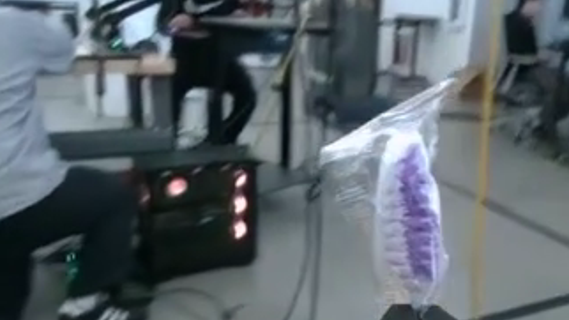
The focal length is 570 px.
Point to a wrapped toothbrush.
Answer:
(409, 216)

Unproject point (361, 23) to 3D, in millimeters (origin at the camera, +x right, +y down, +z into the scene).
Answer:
(492, -845, 3663)

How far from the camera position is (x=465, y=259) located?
8.670 ft

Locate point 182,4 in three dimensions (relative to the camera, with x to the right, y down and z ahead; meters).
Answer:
(-0.469, -0.731, 2.908)

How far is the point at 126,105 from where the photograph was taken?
8.918 feet

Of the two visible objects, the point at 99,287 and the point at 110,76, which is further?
the point at 110,76

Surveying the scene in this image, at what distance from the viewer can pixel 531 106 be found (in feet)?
16.077

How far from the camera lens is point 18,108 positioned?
1.907 m

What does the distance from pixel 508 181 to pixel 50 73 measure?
3031mm

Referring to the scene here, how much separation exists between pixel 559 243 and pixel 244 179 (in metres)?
1.715

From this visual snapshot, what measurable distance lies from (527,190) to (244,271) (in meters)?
2.195

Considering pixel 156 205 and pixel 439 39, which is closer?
pixel 156 205

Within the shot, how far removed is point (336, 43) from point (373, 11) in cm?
32.9

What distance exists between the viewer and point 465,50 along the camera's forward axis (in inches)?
202.08

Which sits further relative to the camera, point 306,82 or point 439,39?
point 439,39

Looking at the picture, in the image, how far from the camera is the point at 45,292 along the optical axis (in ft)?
7.580

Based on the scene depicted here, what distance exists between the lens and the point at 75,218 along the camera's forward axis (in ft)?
6.581

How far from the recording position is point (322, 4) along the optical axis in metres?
3.293
